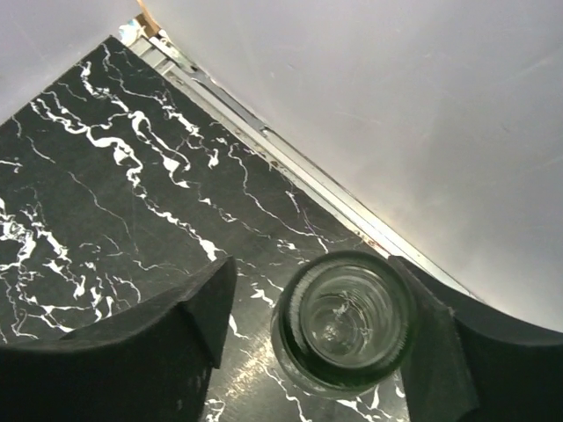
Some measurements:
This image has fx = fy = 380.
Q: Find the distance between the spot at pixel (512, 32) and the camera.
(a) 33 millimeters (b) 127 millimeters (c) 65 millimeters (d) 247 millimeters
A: b
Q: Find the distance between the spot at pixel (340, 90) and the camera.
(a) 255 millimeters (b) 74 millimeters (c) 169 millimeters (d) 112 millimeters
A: a
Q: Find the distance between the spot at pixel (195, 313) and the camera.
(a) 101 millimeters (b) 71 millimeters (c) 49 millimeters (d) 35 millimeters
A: a
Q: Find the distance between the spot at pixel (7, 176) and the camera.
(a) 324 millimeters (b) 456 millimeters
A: b
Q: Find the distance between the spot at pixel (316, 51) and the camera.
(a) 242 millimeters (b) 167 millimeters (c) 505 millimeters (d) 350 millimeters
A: a
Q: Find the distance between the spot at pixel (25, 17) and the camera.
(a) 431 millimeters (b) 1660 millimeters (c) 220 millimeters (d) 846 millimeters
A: a
